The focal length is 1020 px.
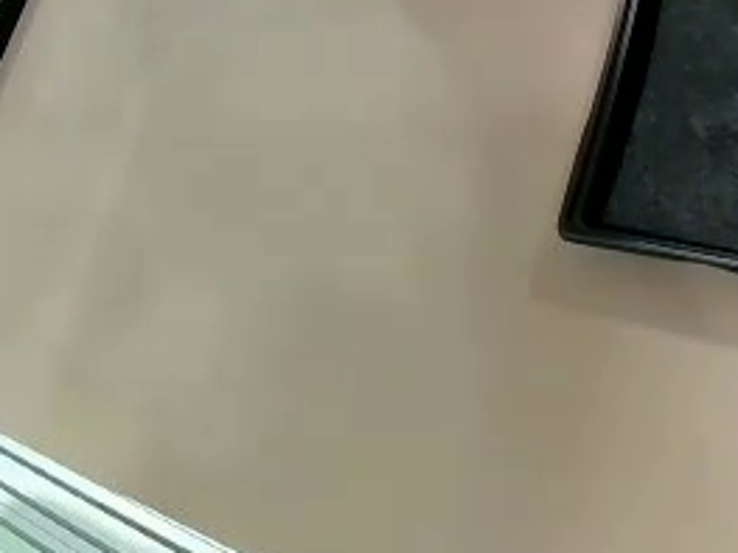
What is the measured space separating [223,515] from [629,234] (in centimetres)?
27.4

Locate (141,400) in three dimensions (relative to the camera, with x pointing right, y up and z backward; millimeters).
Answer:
(-143, -78, -623)

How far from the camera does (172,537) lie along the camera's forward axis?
2.500 ft

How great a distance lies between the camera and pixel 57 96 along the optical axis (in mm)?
784

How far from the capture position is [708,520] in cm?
41.9

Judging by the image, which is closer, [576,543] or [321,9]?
[576,543]

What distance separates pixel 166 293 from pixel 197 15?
0.218 m

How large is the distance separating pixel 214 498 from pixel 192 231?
0.179 m

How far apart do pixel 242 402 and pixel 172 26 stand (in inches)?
12.35

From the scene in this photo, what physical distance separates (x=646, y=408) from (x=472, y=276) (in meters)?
0.120

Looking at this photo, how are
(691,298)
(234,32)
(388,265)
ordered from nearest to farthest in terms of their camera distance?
(691,298), (388,265), (234,32)

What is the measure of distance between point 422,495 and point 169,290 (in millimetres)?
233

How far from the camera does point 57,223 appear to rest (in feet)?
2.393

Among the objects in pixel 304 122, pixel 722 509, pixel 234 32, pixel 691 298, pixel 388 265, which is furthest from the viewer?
pixel 234 32

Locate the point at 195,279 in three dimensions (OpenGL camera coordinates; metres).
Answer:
(-0.109, -0.001, -0.631)

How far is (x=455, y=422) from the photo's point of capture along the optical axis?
503 millimetres

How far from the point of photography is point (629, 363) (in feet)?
1.523

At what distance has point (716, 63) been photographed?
1.564 feet

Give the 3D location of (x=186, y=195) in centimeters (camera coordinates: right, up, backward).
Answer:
(-12.0, 5.5, -66.2)

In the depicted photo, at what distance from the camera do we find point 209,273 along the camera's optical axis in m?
0.627

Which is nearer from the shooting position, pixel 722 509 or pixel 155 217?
pixel 722 509

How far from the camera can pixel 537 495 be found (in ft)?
1.529

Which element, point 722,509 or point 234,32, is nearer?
point 722,509
